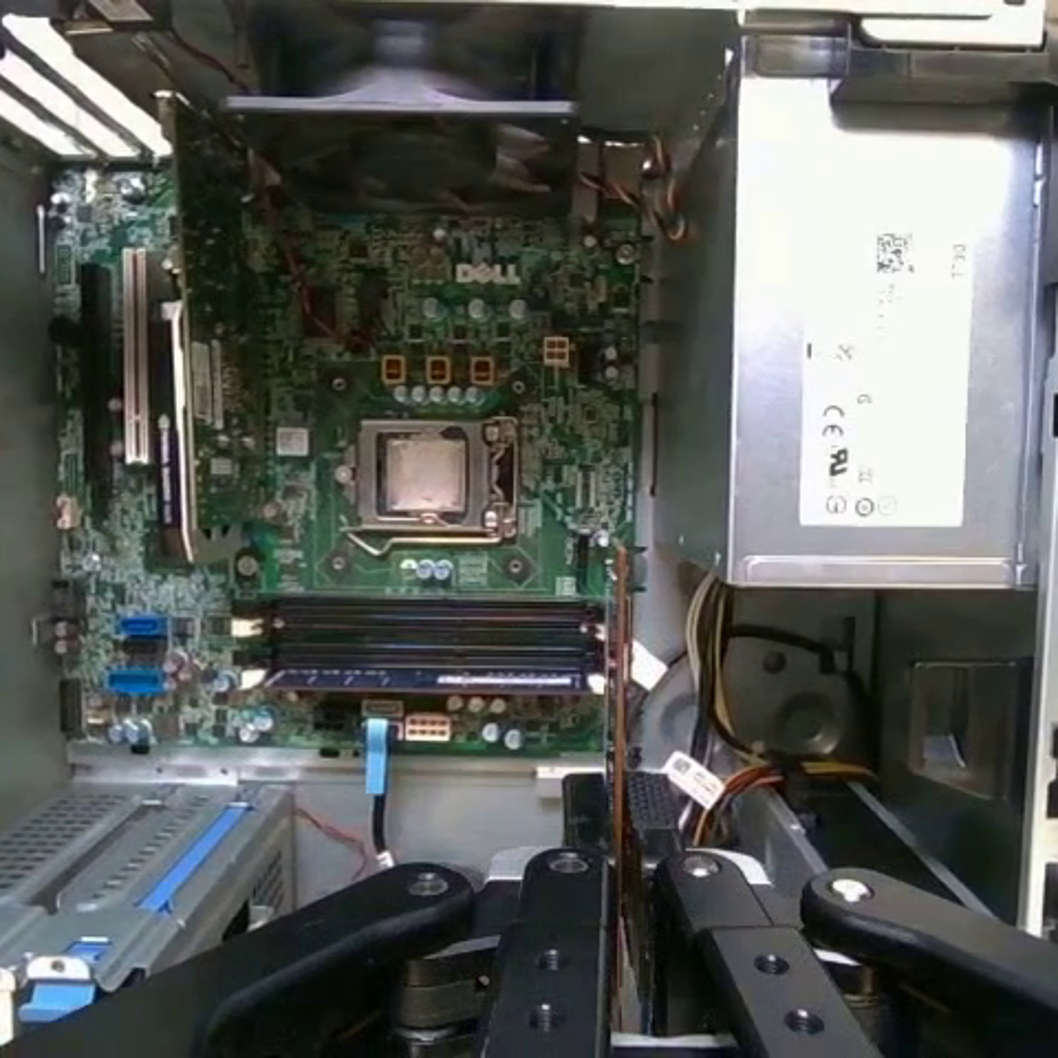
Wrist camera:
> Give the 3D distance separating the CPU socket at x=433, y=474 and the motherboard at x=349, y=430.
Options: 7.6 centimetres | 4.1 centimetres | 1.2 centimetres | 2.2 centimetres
4.1 centimetres
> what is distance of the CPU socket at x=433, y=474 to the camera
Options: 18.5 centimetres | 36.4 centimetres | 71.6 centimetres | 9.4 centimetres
36.4 centimetres
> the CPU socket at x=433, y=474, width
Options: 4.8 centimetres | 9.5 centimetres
4.8 centimetres
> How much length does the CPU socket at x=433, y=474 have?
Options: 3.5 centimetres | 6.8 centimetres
6.8 centimetres
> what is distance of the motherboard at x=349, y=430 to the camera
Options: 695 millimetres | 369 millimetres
369 millimetres
